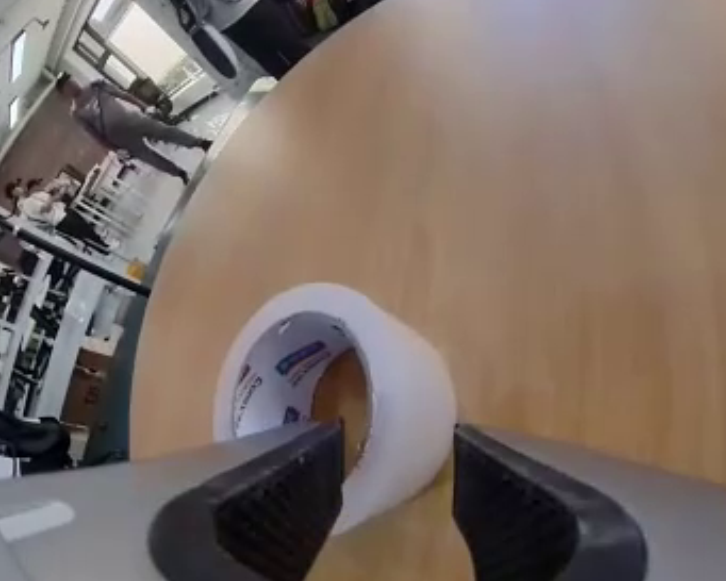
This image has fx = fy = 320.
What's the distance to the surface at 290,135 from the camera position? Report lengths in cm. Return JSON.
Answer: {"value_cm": 33.2}
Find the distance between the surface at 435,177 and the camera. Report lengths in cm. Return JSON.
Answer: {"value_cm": 20.5}
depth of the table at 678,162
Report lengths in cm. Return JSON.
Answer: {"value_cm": 11.7}
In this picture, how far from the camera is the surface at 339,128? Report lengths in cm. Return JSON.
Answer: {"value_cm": 28.8}
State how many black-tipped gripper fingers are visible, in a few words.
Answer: two fingers
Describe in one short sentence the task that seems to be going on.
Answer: The gripper seems to be picking up or placing a roll of tape on a wooden surface.
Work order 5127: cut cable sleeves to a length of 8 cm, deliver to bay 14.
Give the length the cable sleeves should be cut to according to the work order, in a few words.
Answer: 8 cm
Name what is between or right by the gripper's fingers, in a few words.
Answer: a white roll of tape
